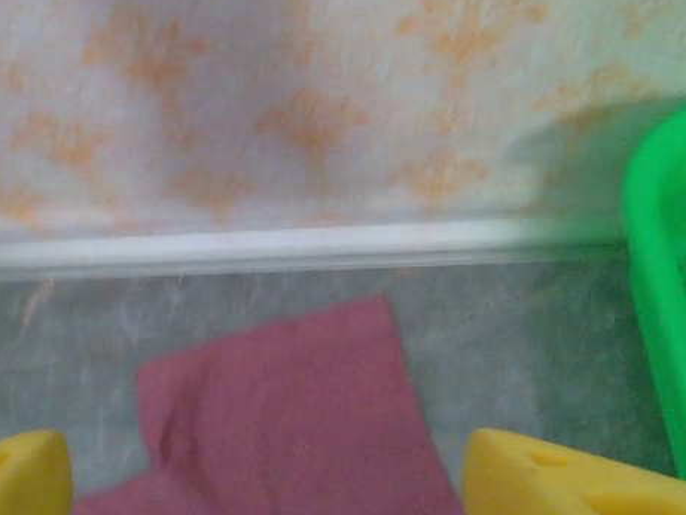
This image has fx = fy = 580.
Which of the maroon cloth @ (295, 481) or the green plastic basket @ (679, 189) is nearest the gripper's fingertips?
a) the green plastic basket b) the maroon cloth
b

